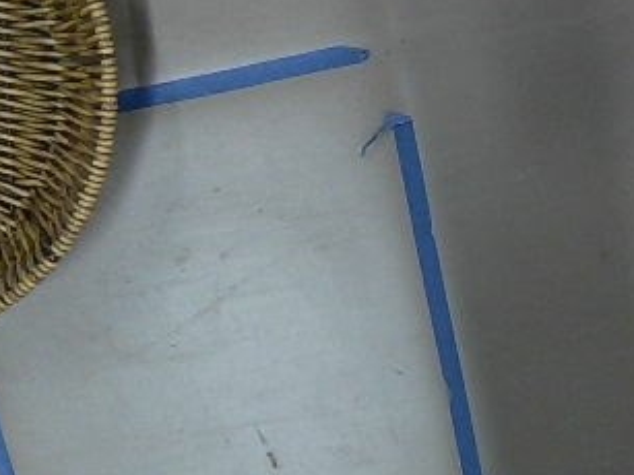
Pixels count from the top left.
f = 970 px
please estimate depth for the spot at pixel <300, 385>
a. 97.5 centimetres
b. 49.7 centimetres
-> b
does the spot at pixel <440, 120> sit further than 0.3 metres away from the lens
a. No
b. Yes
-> b
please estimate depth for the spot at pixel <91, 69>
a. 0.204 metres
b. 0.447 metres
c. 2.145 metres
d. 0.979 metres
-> b
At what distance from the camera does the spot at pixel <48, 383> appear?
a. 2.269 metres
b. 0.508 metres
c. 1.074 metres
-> b
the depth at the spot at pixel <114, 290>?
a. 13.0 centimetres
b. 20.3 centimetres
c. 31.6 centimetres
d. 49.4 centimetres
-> d
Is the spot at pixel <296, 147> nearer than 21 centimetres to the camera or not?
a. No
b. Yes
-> a
